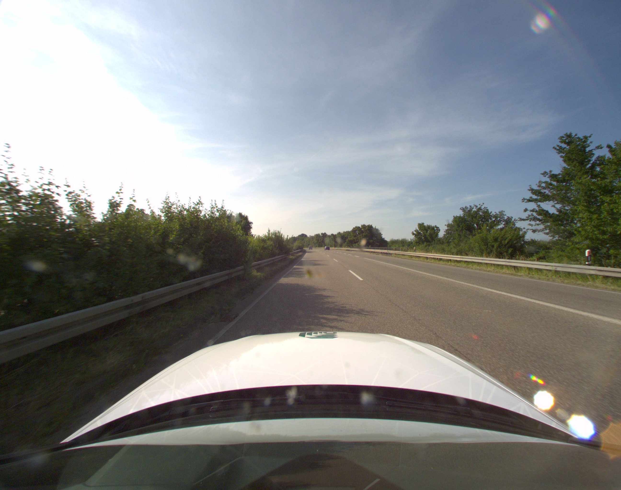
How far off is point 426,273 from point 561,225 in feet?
37.9

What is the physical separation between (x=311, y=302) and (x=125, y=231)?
14.3ft

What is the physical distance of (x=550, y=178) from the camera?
53.6 feet

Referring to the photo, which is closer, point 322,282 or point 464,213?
point 322,282

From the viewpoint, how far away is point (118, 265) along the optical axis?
12.2 feet

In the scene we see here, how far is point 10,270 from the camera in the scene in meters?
2.49

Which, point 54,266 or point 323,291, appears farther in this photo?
point 323,291

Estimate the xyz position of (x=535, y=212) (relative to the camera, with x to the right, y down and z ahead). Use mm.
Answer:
(15229, -2144, 16022)

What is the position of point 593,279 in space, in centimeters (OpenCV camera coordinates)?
(1100, 142, 917)

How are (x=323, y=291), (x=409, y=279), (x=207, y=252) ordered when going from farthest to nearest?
(x=409, y=279) → (x=323, y=291) → (x=207, y=252)

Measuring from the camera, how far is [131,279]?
354cm

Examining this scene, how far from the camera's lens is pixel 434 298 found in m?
6.56

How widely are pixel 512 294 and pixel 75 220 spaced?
33.0 feet

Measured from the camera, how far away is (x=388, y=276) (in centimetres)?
1114

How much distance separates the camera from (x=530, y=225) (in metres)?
19.6

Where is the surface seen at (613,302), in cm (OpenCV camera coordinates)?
(787, 154, 612)

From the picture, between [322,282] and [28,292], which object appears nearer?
[28,292]

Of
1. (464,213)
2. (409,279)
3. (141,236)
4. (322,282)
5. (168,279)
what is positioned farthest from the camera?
(464,213)

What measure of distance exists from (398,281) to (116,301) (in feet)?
29.6

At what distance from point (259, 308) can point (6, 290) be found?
3942mm

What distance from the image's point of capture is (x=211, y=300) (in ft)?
18.8

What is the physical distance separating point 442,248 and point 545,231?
38.7 feet

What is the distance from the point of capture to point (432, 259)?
22.0 m
